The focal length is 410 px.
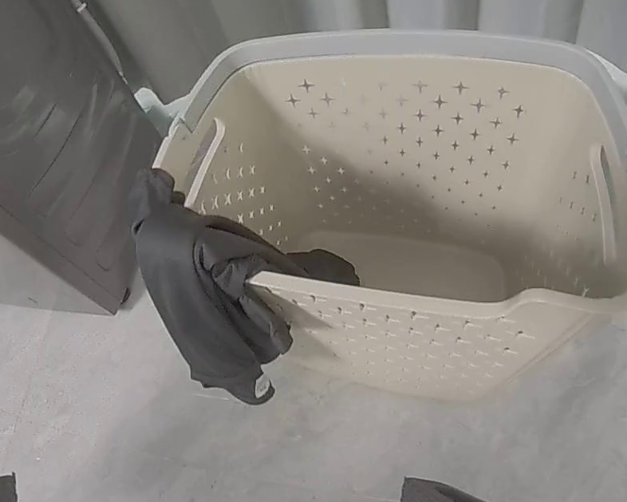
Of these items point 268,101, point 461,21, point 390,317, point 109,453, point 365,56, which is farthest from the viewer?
point 461,21

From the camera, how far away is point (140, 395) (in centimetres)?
61.2

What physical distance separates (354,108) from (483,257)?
12.16 inches

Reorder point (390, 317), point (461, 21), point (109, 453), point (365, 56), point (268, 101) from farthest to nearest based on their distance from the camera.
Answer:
point (461, 21) → point (109, 453) → point (268, 101) → point (365, 56) → point (390, 317)

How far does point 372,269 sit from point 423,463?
0.959ft

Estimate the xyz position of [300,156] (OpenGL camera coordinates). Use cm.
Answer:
(-1.5, 12.7, -56.2)

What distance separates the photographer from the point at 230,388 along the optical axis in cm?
38.6

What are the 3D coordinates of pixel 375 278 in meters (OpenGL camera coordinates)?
(0.096, -0.042, -0.654)

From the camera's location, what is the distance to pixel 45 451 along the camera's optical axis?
57.6 cm

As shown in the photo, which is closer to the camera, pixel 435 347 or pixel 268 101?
pixel 435 347

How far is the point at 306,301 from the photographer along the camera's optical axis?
1.126 feet

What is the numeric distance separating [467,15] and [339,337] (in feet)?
2.269

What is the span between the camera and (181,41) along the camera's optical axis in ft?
2.649

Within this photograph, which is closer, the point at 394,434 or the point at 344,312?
the point at 344,312

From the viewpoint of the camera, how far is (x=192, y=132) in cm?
39.7

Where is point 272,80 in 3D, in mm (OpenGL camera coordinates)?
(-40, 193, -454)

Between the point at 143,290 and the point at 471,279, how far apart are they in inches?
21.75

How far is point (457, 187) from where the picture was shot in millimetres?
530

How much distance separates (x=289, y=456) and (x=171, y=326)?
0.314m

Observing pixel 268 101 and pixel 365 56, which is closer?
pixel 365 56

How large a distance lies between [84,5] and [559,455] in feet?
3.176

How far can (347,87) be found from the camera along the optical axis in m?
0.446

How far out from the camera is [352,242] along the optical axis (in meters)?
0.689
